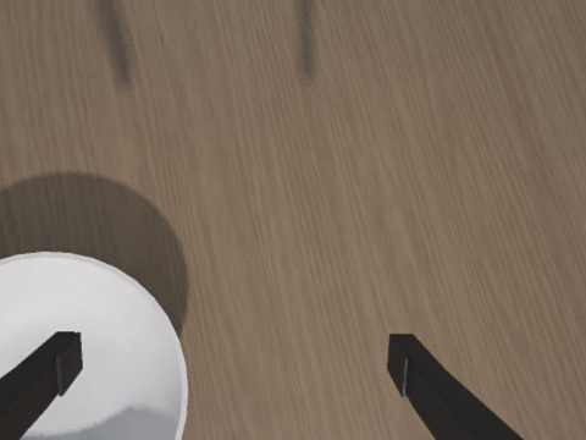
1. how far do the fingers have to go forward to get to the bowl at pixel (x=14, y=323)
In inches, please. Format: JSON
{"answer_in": 3.9}
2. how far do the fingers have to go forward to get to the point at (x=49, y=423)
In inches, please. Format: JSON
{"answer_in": 3.3}
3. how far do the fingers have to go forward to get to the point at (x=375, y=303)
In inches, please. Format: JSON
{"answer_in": 5.0}
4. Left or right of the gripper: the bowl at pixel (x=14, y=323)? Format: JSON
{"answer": "left"}
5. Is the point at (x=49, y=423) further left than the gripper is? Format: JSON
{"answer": true}
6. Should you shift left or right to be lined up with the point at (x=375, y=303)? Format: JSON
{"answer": "right"}
